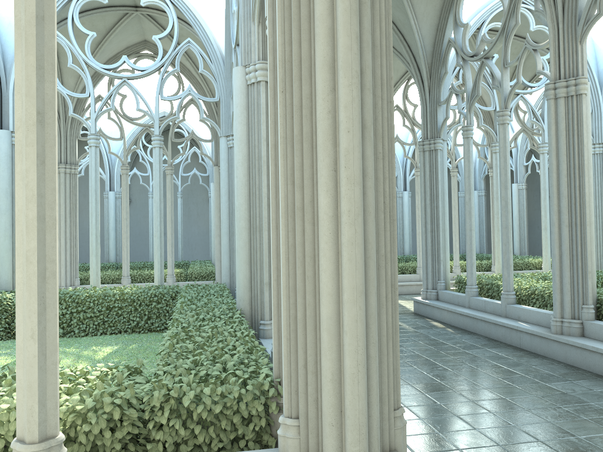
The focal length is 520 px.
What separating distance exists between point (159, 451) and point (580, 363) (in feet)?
19.9

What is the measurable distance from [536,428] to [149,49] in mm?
14590

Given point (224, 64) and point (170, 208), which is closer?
point (224, 64)

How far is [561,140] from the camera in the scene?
7.63 m

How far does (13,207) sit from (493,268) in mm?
14250

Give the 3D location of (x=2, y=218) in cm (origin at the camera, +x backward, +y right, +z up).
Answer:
(-1019, -584, 16)

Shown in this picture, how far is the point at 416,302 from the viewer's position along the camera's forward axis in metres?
12.4

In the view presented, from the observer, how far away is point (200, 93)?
1585 centimetres

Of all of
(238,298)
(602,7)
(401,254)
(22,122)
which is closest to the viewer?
(22,122)

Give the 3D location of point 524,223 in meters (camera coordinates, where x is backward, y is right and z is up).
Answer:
(-22.65, 9.69, 0.09)

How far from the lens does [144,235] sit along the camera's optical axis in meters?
27.6

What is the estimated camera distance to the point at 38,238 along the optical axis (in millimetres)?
2701

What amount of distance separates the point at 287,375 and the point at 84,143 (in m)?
27.1

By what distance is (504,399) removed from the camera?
5.76 metres

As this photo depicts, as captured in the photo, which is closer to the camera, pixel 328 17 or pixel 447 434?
pixel 328 17

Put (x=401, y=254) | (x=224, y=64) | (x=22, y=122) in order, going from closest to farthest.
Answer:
(x=22, y=122), (x=224, y=64), (x=401, y=254)

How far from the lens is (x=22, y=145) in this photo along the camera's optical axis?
2725 millimetres

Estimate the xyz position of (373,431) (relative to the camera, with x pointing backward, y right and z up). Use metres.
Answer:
(-2.87, 0.39, -1.13)

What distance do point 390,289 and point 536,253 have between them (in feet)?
92.7

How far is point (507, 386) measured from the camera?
6249mm

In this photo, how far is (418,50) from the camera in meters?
11.8

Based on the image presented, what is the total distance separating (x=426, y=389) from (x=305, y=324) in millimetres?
3843

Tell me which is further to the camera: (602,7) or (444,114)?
(444,114)
